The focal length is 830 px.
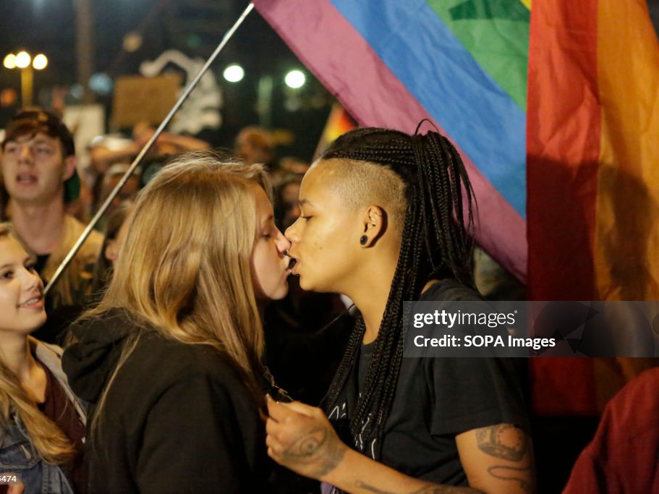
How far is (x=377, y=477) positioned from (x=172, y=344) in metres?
0.56

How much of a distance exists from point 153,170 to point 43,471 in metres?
1.84

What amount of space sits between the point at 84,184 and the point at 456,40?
16.1 feet

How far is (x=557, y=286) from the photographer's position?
263 cm

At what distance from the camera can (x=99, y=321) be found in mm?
2069

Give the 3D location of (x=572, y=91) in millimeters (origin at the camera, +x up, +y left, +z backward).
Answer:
(493, -770, -2630)

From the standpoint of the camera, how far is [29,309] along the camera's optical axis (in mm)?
2751

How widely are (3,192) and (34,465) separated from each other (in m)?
2.11

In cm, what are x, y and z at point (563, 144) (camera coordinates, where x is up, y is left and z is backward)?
(33, -74, -263)

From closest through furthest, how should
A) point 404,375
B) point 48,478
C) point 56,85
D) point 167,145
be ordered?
point 404,375
point 48,478
point 167,145
point 56,85

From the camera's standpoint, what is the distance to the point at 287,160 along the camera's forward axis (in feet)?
28.8

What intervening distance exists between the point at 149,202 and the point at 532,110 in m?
1.25

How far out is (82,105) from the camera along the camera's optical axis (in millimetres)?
11981

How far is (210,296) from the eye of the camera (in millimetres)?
2121

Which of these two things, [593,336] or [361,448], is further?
[593,336]

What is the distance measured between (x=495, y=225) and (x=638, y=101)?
1.95 feet

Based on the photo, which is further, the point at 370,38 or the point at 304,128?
the point at 304,128

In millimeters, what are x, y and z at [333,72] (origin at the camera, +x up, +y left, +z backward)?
(605, -13, -2883)

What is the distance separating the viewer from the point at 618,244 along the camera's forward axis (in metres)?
2.61

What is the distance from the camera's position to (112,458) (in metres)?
1.89

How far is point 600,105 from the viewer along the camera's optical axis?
2.64 metres

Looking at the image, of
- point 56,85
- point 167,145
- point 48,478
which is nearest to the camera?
point 48,478

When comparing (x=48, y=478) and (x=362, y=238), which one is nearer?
(x=362, y=238)
